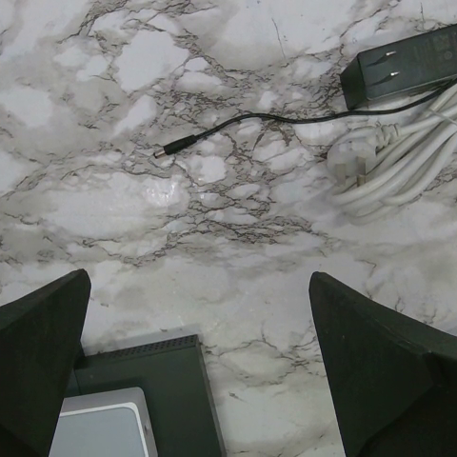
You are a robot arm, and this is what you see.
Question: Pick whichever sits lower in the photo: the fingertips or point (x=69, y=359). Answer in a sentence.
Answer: In the photo, point (x=69, y=359) appears lower than the fingertips.

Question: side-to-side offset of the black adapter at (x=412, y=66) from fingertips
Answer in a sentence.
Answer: The sideways correction needed to align the end effector with the black adapter at (x=412, y=66) is 13.7 cm to the right.

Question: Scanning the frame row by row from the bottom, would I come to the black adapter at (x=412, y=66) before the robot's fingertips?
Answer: No.

